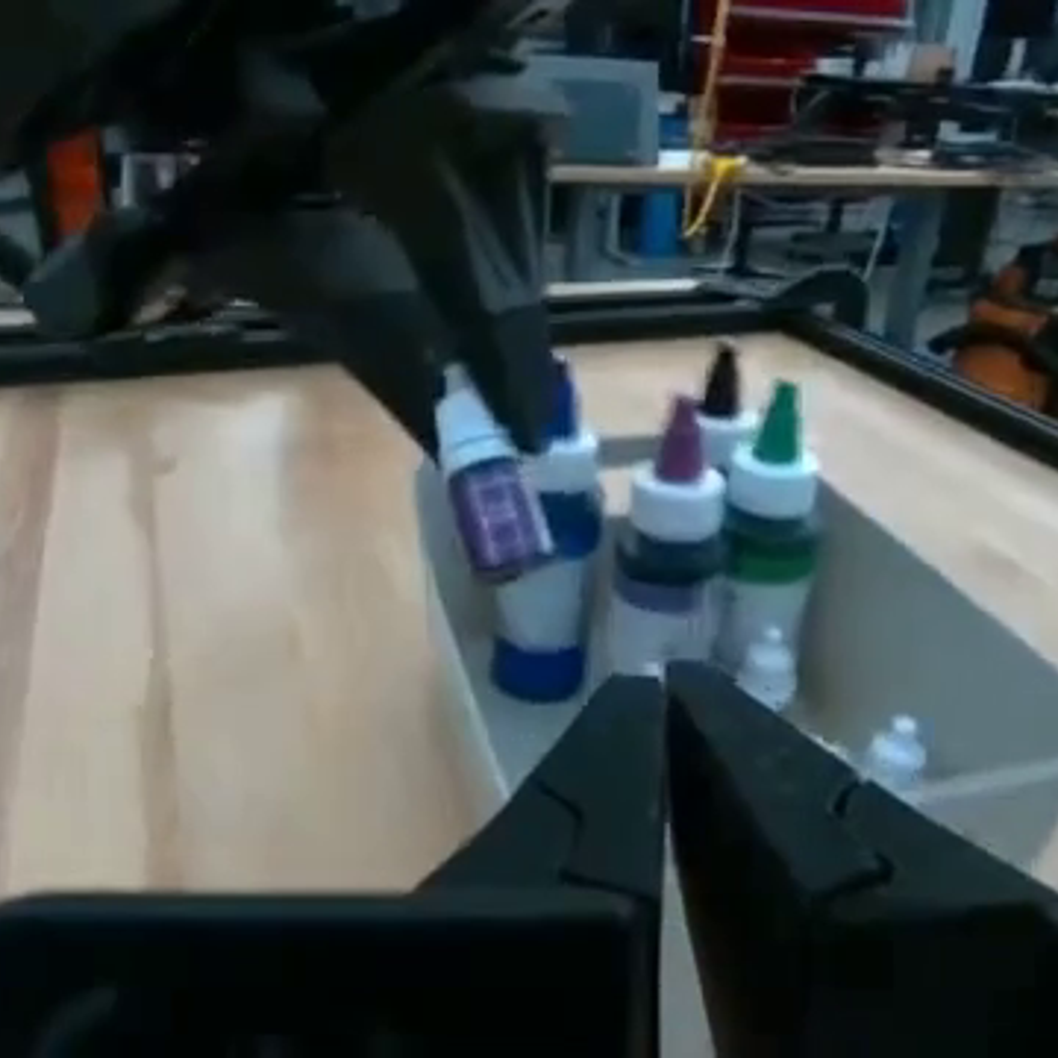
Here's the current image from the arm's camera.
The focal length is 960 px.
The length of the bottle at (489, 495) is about 2 inches.
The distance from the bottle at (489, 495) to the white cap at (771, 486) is 4 inches.
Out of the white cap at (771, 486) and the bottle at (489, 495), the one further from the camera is the white cap.
